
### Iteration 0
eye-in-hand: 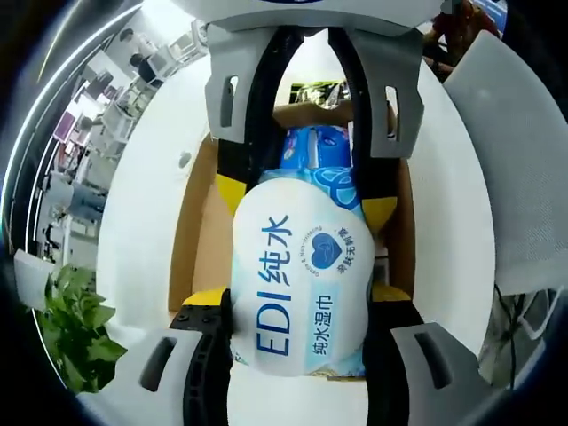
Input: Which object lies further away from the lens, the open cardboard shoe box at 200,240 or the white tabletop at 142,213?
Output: the white tabletop
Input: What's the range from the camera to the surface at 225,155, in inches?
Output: 3.8 in
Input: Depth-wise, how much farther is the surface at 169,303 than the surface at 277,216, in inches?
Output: 4.7 in
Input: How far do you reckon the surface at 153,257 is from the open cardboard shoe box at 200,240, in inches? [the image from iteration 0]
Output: 6.9 in
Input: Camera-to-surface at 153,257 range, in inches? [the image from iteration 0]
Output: 12.5 in

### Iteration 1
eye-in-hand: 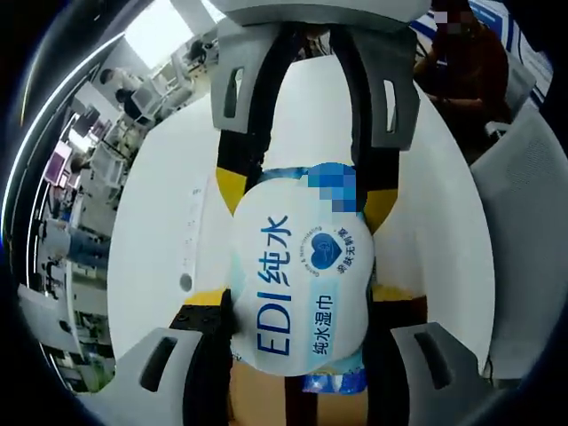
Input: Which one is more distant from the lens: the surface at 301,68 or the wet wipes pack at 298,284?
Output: the surface at 301,68

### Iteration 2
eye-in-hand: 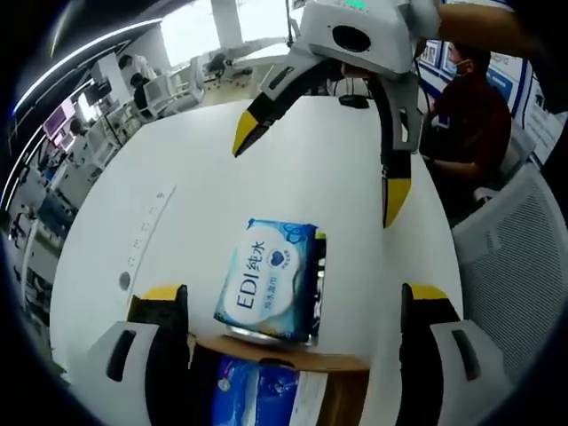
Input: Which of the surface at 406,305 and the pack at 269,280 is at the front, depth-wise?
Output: the surface at 406,305
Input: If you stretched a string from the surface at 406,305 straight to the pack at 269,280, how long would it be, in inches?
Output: 5.3 in
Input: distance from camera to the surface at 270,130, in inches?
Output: 18.0 in
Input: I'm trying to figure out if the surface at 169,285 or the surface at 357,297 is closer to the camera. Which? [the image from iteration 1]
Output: the surface at 357,297
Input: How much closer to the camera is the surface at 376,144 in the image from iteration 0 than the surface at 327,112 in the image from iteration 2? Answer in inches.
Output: 16.8 in
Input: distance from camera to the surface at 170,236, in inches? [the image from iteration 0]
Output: 12.5 in
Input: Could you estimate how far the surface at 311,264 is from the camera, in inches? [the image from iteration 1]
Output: 3.3 in
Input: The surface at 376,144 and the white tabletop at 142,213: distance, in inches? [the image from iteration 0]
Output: 20.7 in
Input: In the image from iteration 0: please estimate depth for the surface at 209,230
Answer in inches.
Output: 10.6 in
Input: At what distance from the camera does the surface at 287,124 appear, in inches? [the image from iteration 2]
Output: 18.5 in
